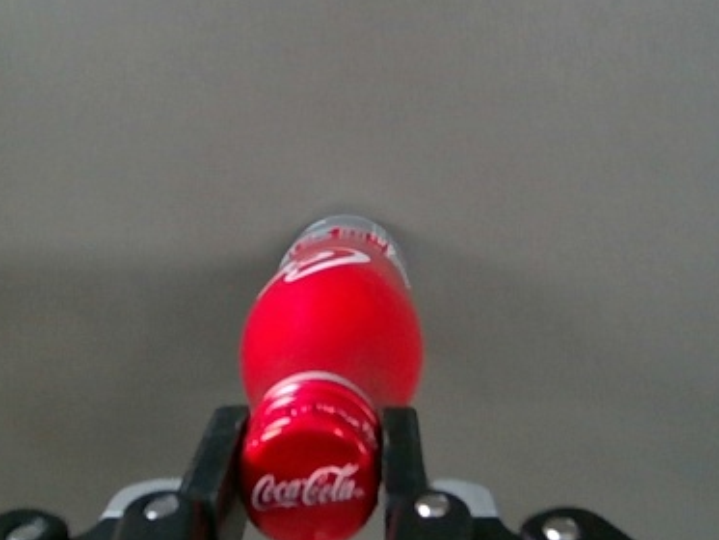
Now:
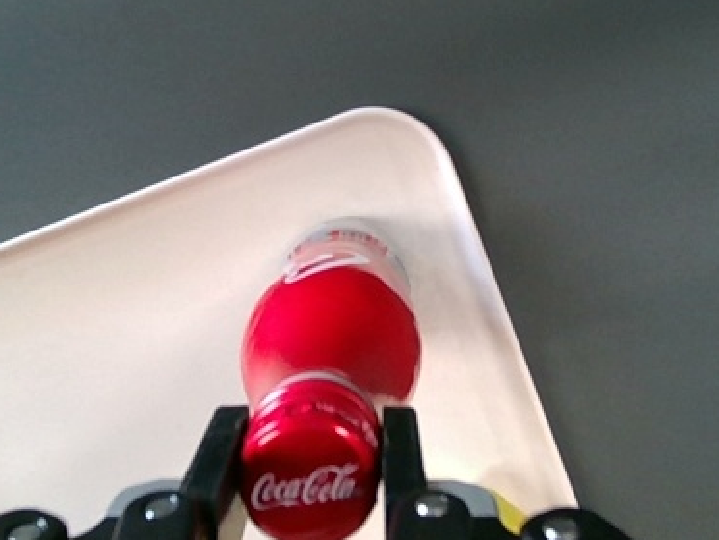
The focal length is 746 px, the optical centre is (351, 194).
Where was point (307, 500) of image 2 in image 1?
moved
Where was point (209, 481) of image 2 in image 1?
on the gripper
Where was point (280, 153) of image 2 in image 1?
out of view
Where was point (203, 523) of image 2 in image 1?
on the gripper
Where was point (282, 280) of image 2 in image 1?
moved
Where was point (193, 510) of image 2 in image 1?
on the gripper
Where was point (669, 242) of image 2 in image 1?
out of view
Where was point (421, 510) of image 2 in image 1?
on the gripper
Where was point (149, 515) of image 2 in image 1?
on the gripper
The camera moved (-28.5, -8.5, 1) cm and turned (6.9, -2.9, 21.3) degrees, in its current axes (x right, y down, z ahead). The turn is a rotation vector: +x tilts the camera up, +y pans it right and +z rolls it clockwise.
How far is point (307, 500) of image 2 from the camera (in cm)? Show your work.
Match in image 1: it moved, so can't triangulate
Depth ~ 12.7 cm
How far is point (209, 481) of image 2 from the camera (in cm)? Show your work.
Match in image 1: it moves with the camera, so can't triangulate
Depth ~ 12.3 cm
